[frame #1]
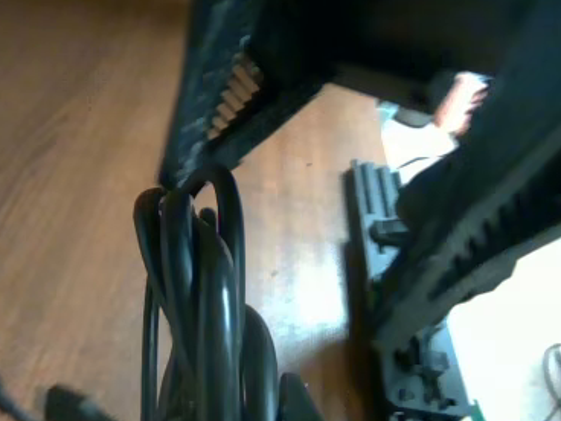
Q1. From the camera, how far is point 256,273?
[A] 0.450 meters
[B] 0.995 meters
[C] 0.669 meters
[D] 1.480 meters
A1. A

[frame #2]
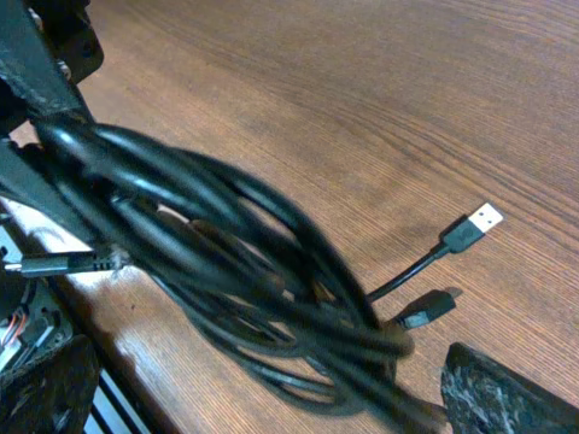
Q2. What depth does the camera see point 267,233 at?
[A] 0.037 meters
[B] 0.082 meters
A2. B

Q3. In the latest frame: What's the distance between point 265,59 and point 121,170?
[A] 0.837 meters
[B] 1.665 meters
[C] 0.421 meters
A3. C

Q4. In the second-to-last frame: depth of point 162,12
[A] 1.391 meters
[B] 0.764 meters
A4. B

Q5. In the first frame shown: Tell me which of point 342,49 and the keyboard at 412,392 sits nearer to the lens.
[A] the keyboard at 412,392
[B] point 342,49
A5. B

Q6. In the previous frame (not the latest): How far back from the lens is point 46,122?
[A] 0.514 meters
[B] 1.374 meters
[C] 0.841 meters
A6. A

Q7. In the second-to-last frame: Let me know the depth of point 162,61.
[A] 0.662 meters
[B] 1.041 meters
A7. A

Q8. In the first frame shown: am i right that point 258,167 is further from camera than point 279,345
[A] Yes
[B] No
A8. A

